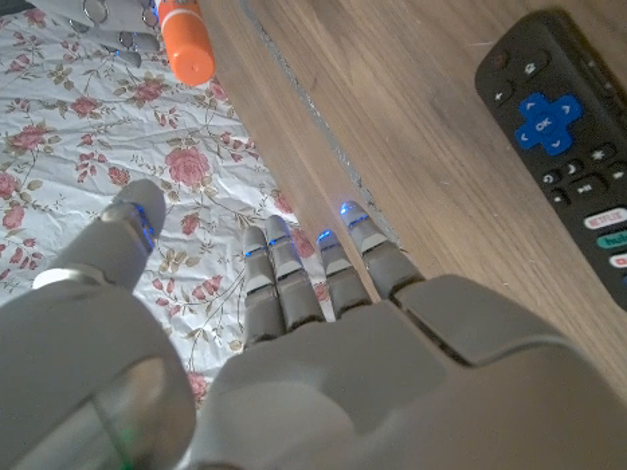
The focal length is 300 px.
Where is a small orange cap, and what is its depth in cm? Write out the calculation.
Position in the image: (184, 32)
Opposite edges: (169, 53), (209, 43)
Size in pixels = sqrt((209 - 169)^2 + (53 - 43)^2) = 41 px
Real size: about 2.5 cm
Depth = focal length * real size / size in pixels = 300 * 2.5 / 41 = 18.3 cm
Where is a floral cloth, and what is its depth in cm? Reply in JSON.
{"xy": [28, 122], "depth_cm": 59.4}
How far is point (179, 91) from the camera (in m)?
0.653
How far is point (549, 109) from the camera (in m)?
0.135
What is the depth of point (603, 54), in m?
0.127
